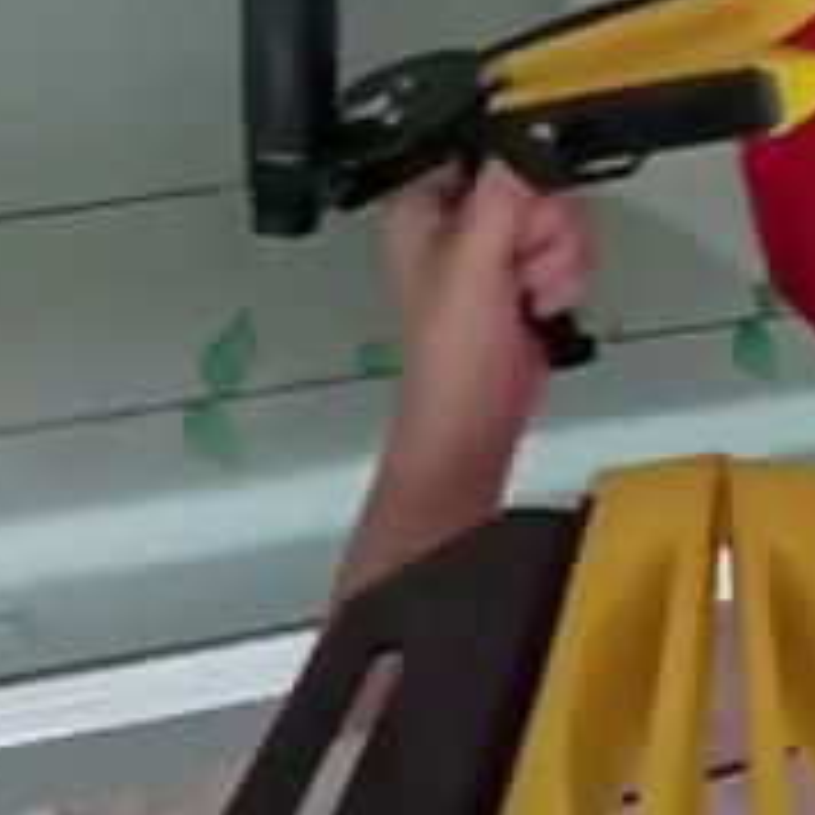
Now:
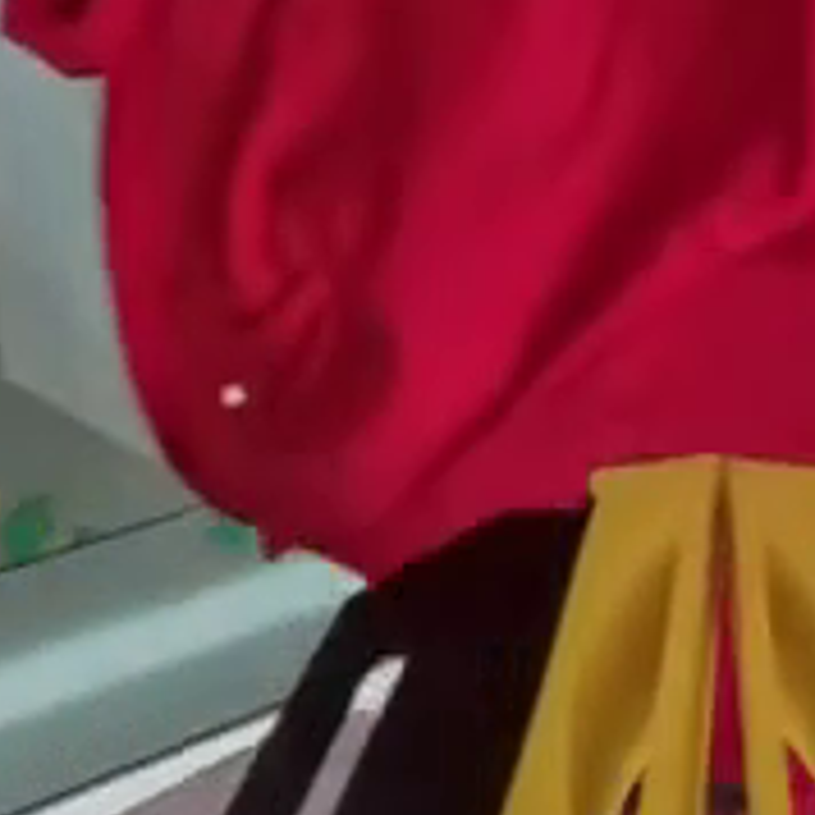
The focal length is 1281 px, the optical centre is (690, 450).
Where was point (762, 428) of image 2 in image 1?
out of view
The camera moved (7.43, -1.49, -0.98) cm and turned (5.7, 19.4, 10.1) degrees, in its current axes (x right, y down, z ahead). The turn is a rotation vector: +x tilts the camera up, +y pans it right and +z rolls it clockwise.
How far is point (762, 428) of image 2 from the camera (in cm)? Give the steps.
Match in image 1: out of view, so can't triangulate
Depth by eye ≈ 27.6 cm
